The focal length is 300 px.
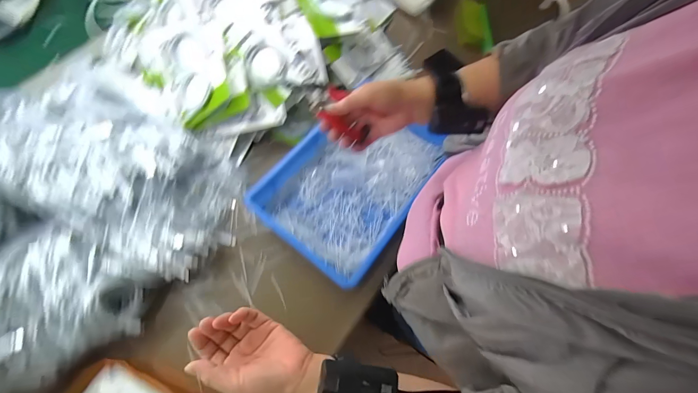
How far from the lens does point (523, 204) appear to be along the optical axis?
8.08 inches

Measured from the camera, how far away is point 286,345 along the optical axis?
0.998ft

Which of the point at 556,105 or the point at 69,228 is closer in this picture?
the point at 556,105

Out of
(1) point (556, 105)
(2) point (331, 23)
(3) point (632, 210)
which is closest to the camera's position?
(3) point (632, 210)

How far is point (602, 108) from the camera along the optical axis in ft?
0.64

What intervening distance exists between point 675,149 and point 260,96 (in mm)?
553

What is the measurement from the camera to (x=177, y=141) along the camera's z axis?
1.669ft

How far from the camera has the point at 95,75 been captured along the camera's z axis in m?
0.64

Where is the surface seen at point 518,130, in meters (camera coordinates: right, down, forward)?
(0.134, -0.052, 0.233)

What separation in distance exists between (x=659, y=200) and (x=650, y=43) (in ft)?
0.37

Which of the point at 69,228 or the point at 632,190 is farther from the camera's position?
the point at 69,228

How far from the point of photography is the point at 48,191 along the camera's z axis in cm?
43.6

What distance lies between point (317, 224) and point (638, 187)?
0.46 meters

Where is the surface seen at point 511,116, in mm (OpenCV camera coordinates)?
(137, -67, 248)

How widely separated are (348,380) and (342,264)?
0.901 feet

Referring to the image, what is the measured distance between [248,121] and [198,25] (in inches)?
7.34

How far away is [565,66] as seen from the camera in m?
0.23

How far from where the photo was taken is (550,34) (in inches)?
13.30

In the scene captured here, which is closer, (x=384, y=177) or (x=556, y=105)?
(x=556, y=105)

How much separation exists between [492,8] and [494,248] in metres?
1.97

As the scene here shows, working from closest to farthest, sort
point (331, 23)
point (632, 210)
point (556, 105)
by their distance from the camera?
point (632, 210)
point (556, 105)
point (331, 23)

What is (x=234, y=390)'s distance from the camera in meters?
0.27

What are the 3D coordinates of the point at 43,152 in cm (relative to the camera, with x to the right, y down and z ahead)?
(-44.8, -6.4, 43.3)
